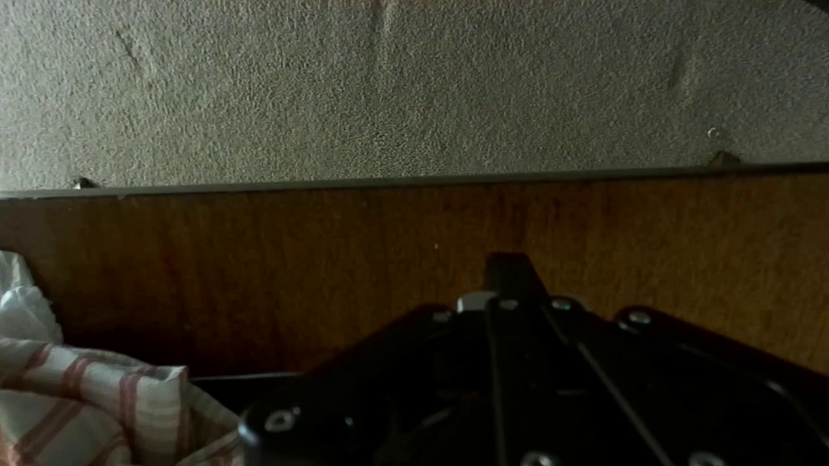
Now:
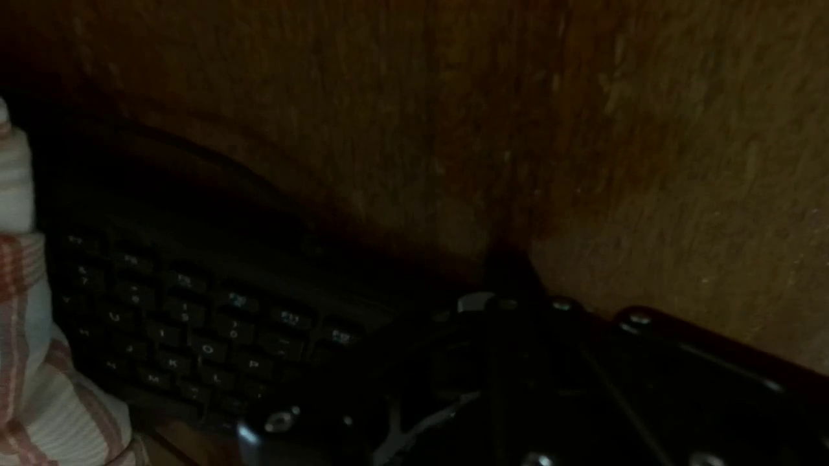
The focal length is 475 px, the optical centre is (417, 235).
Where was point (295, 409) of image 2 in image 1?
on the gripper
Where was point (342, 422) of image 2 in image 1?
on the gripper
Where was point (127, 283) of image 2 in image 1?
out of view
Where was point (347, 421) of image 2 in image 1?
on the gripper
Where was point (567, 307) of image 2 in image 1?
on the gripper
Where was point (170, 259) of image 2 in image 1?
out of view
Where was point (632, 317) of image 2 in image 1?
on the gripper
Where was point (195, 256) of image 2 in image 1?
out of view
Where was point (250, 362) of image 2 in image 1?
out of view
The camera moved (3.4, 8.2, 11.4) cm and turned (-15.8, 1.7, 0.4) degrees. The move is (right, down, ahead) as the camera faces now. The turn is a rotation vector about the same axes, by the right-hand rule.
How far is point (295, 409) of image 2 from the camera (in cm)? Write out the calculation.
Match in image 1: it moves with the camera, so can't triangulate
Estimated depth ≈ 8.8 cm
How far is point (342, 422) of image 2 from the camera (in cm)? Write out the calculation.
Match in image 1: it moves with the camera, so can't triangulate
Estimated depth ≈ 8.7 cm
